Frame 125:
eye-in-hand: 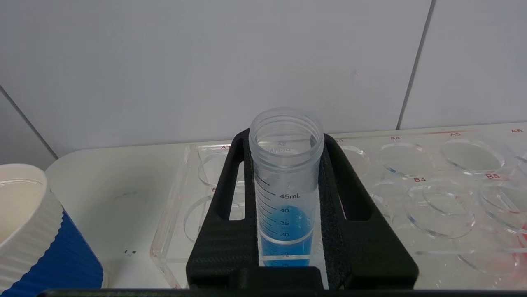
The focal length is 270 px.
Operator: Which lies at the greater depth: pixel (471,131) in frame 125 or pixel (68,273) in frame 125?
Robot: pixel (471,131) in frame 125
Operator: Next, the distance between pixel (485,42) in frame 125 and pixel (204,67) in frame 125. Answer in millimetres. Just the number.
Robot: 256
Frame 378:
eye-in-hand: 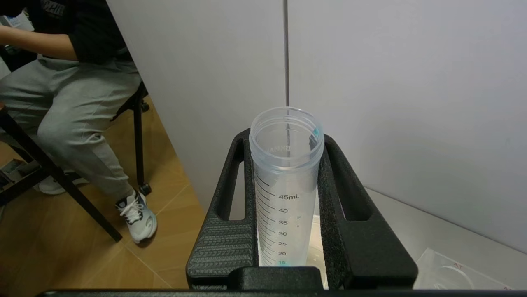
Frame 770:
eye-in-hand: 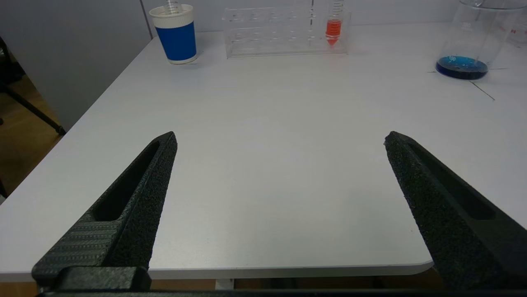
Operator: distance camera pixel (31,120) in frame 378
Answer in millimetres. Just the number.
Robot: 1129
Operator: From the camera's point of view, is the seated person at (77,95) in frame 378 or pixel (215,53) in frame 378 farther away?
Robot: seated person at (77,95) in frame 378
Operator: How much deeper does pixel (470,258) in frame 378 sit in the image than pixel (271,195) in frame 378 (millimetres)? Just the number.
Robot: 193
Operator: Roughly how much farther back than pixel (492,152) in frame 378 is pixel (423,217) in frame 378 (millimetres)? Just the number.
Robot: 95
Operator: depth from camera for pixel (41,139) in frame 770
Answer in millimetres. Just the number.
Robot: 1710
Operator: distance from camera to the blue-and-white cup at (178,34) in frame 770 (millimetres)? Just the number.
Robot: 487
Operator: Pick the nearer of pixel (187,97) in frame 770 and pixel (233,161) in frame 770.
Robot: pixel (233,161) in frame 770
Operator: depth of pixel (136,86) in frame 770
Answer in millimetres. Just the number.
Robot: 470
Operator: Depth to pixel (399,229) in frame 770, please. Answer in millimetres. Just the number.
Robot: 232
